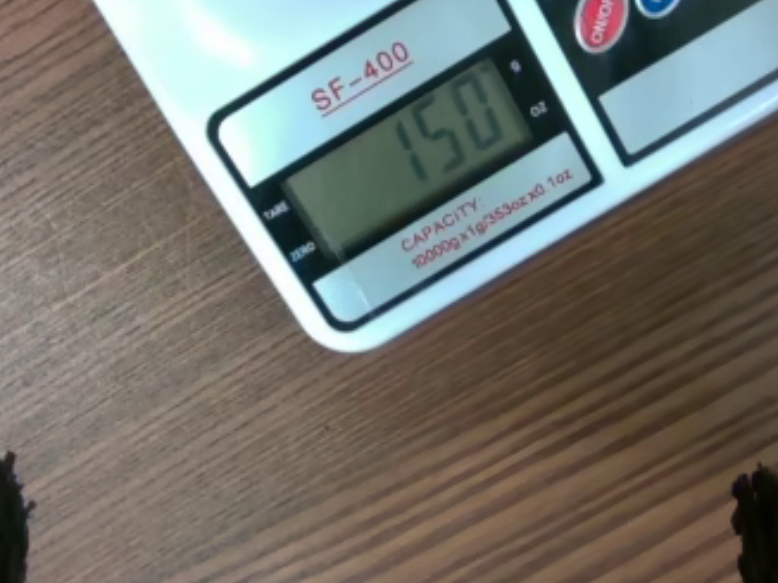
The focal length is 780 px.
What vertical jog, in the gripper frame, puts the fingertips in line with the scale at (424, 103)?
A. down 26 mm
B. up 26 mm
B

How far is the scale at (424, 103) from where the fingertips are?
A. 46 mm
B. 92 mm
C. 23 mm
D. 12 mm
B

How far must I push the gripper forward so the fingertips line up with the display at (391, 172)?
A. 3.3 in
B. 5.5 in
A

